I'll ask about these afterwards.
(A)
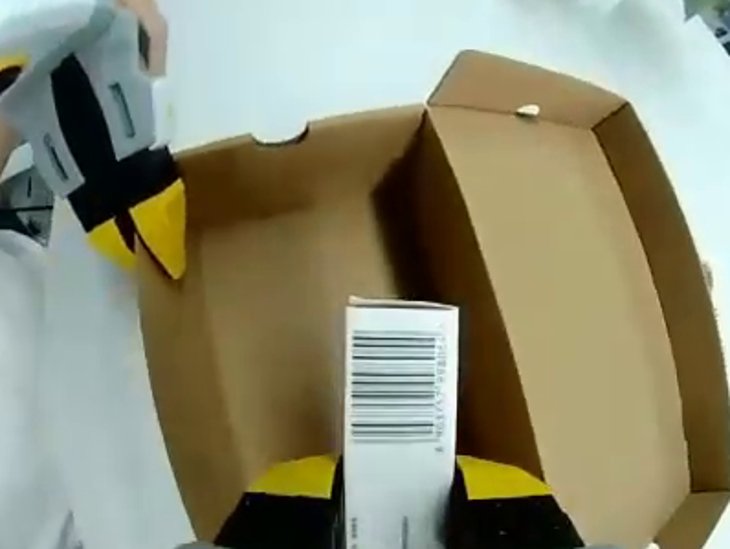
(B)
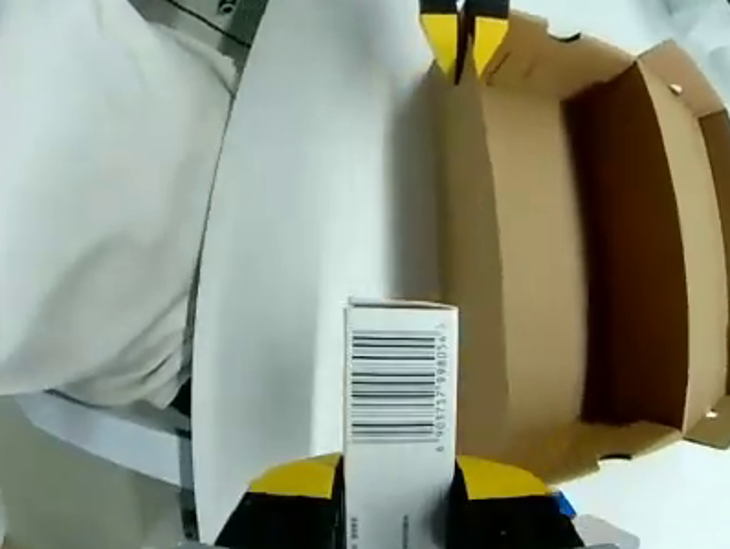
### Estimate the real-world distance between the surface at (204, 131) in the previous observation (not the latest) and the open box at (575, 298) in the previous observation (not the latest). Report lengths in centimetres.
28.8

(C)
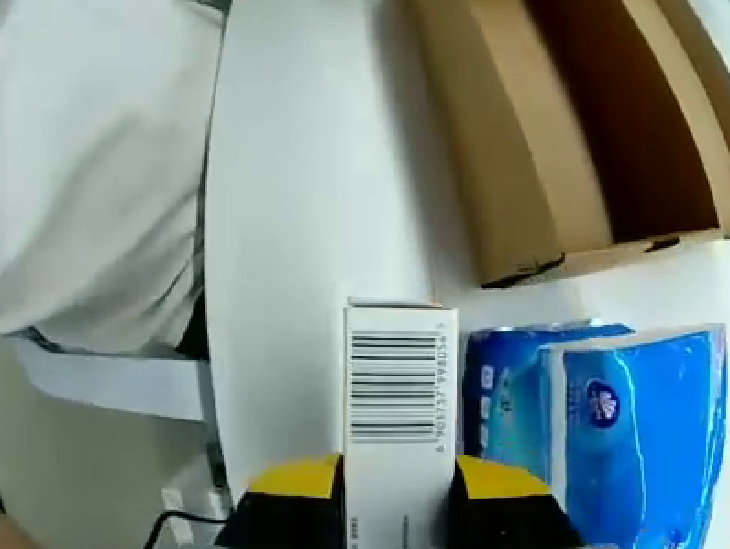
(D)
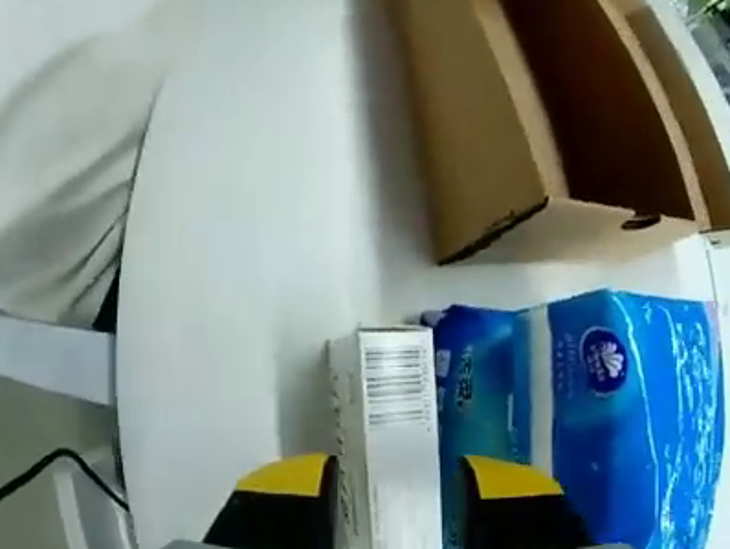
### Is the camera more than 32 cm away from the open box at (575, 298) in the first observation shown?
No

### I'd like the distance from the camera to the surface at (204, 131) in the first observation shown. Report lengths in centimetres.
27.7

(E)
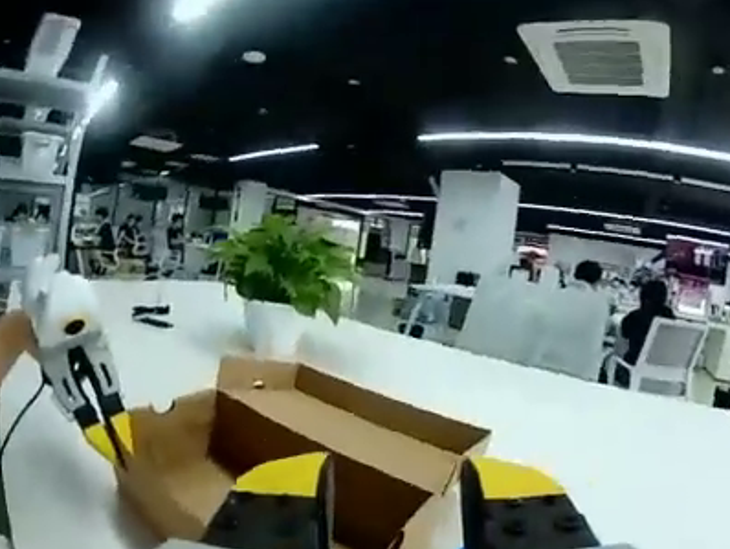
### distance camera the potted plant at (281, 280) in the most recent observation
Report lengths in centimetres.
83.9

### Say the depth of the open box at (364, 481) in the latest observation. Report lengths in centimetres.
30.5

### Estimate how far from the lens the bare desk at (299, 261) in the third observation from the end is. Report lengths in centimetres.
22.4

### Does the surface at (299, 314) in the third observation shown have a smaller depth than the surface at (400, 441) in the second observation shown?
No

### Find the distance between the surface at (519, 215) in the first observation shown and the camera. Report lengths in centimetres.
18.3

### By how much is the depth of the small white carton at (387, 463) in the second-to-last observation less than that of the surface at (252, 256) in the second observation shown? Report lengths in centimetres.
11.5

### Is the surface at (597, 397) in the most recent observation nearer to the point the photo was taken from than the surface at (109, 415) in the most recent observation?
No

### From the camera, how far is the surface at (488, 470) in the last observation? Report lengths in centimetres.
9.3

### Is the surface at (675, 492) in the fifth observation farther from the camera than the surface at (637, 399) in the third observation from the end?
Yes

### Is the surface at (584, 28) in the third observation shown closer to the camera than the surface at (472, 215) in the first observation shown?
No

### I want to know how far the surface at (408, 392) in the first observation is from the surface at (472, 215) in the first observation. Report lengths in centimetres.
10.8

